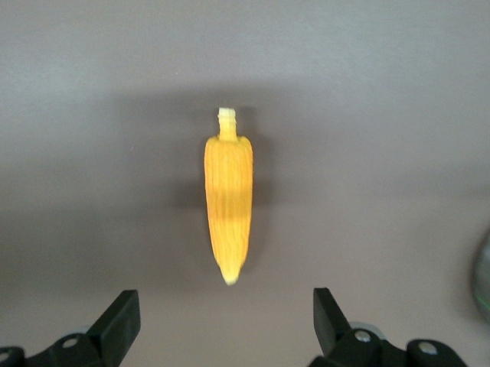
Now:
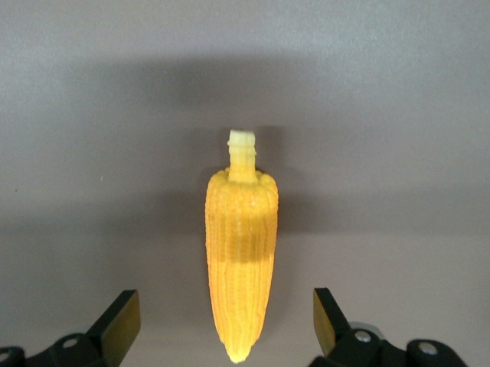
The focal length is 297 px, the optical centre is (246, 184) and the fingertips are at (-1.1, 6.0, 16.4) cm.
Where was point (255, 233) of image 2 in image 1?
[237, 173]
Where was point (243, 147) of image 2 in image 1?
[227, 117]
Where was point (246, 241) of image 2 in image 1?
[231, 179]
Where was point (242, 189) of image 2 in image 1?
[227, 145]
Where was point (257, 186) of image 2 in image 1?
[237, 143]
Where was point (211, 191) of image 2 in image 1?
[208, 147]
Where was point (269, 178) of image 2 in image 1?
[246, 139]
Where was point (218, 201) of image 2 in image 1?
[212, 153]
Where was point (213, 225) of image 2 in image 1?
[210, 170]
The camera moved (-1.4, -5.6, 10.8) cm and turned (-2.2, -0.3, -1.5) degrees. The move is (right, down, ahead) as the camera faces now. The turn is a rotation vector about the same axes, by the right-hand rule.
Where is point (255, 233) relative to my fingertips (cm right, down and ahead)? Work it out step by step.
In image 1: (237, 173)
Lens distortion: small
Without the rotation = (237, 173) rotated by (2.2, 0.3, 1.5) degrees = (239, 161)
Disparity in y = 161 - 233 = -72 px
Pixels from centre = 161 - 184 = -23 px
Depth = (focal length × move down - pixels from centre × move ahead) / disparity = (297 × (-5.6) - (-23) × 10.8) / (-72) = (-1663.2 - (-248.4)) / (-72) = -1414.8 / (-72) = 19.6 cm
Right of the camera = (x - centre x) × depth / focal length = (255 - 246) × 19.6 / 297 = 0.6 cm
Down from the camera = (y - centre y) × depth / focal length = (233 - 184) × 19.6 / 297 = 3.2 cm
From the fingertips = (right, down, depth) - fingertips = (0.6, 3.2, 19.6) - (-1.1, 6.0, 16.4) = (1.7, -2.8, 3.2) cm
Between the fingers? no
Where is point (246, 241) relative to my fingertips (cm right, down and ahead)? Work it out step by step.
In image 1: (231, 179)
Lens distortion: small
Without the rotation = (231, 179) rotated by (2.2, 0.3, 1.5) degrees = (233, 167)
Disparity in y = 167 - 241 = -74 px
Pixels from centre = 167 - 184 = -17 px
Depth = (focal length × move down - pixels from centre × move ahead) / disparity = (297 × (-5.6) - (-17) × 10.8) / (-74) = (-1663.2 - (-183.6)) / (-74) = -1479.6 / (-74) = 20.0 cm
Right of the camera = (x - centre x) × depth / focal length = (246 - 246) × 20.0 / 297 = 0.0 cm
Down from the camera = (y - centre y) × depth / focal length = (241 - 184) × 20.0 / 297 = 3.8 cm
From the fingertips = (right, down, depth) - fingertips = (0.0, 3.8, 20.0) - (-1.1, 6.0, 16.4) = (1.1, -2.2, 3.6) cm
Between the fingers? no
